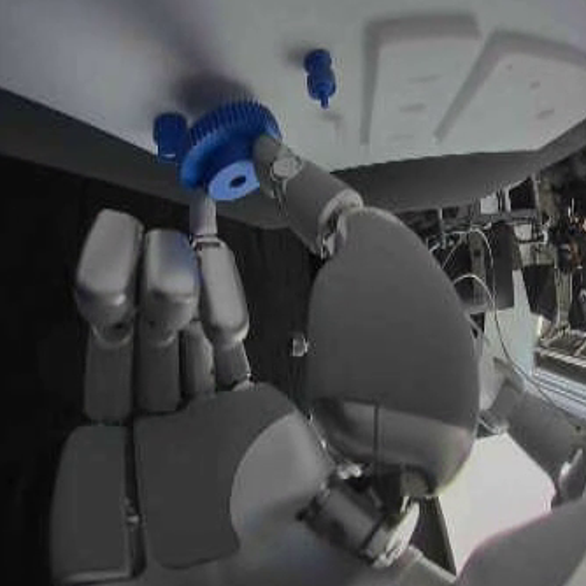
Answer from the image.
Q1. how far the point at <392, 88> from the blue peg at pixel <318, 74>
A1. 48 mm

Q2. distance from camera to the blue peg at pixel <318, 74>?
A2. 88 mm

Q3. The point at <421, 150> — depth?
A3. 200 mm

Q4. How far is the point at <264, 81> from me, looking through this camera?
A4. 103 mm

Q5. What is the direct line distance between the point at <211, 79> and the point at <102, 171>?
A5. 161 mm

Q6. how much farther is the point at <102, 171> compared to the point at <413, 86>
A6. 63 mm

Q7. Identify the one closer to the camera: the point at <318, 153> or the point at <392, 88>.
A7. The point at <392, 88>

